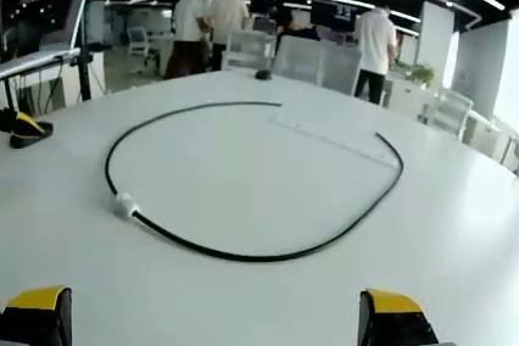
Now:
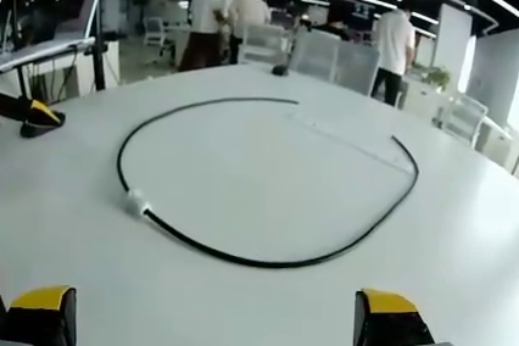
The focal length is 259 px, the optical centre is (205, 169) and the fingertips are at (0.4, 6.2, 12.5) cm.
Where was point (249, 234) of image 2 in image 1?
[236, 231]
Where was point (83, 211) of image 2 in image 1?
[73, 215]
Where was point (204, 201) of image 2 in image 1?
[190, 202]
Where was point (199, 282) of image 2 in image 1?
[189, 278]
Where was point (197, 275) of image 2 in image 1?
[187, 272]
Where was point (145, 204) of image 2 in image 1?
[133, 206]
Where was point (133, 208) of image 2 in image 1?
[121, 210]
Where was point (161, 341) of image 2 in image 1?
[154, 338]
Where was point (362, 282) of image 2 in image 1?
[353, 276]
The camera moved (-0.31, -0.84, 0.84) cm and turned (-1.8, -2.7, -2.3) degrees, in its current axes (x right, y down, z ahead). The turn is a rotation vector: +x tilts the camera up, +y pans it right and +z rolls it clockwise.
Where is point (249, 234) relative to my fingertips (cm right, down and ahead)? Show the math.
In image 1: (236, 231)
Lens distortion: small
Without the rotation = (236, 231) rotated by (1.8, 2.7, 2.3) degrees = (246, 224)
Shift in y = 224 - 234 = -10 px
Pixels from centre = 224 - 169 = 55 px
Depth = (focal length × move down - pixels from centre × move ahead) / shift = (259 × (-0.84) - 55 × 0.84) / (-10) = (-217.56 - 46.2) / (-10) = -263.76 / (-10) = 26.4 cm
Right of the camera ≈ 4.6 cm
Down from the camera ≈ 6.8 cm
Offset = (right, down, depth) - fingertips = (4.6, 6.8, 26.4) - (0.4, 6.2, 12.5) = (4.2, 0.6, 13.9) cm
Between the fingers? no
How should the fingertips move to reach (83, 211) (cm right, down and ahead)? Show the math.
In image 1: (73, 215)
Lens distortion: too large to triangulate
Estimated depth ≈ 27.1 cm
Right of the camera ≈ -13.9 cm
Down from the camera ≈ 4.8 cm
Offset = (right, down, depth) - fingertips = (-13.9, 4.8, 27.1) - (0.4, 6.2, 12.5) = (-14.3, -1.4, 14.6) cm
Between the fingers? no
